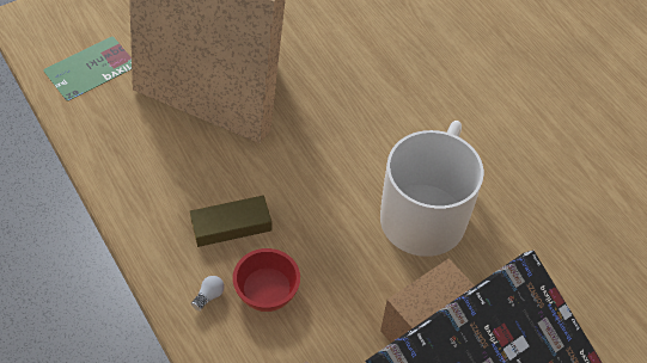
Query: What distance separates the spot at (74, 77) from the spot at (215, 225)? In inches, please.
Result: 10.0
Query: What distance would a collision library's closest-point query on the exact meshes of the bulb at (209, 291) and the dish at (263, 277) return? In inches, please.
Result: 0.4
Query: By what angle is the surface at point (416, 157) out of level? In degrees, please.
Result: 90
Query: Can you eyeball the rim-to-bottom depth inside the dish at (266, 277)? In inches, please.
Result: 0.8
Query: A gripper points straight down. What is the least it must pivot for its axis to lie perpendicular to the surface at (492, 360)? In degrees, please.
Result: 26
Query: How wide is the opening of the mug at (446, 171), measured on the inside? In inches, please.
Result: 3.2
